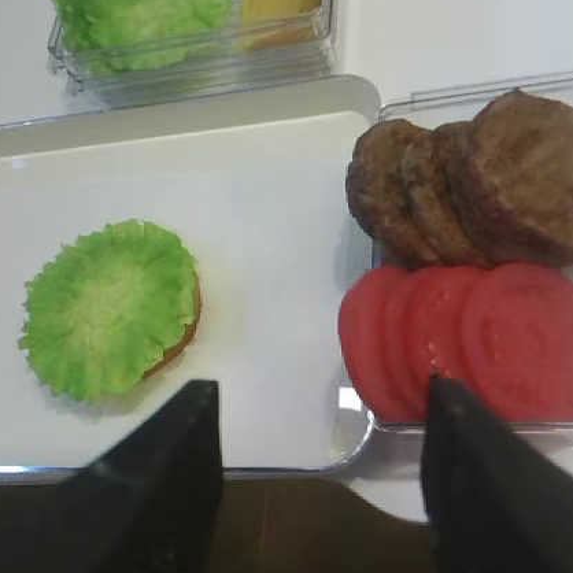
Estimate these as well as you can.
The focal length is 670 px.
Suppose a toy car drives from the frilly green lettuce leaf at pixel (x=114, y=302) straight to the photo's left side. Does it have to cross the middle of the photo?

no

Suppose the image is cut down the middle and the two halves trade places. Would the frilly green lettuce leaf then sit in the right-hand half?

yes

